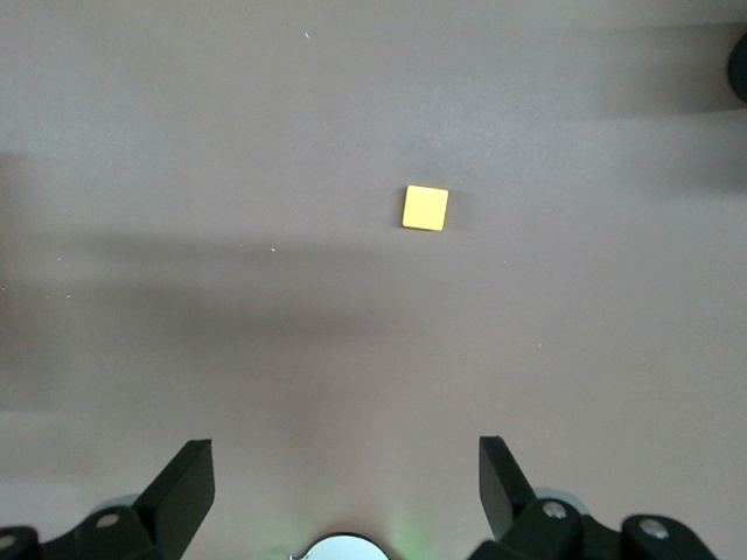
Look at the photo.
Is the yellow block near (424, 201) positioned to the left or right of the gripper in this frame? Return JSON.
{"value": "right"}
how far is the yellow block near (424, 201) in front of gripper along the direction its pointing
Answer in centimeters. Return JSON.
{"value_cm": 40.7}
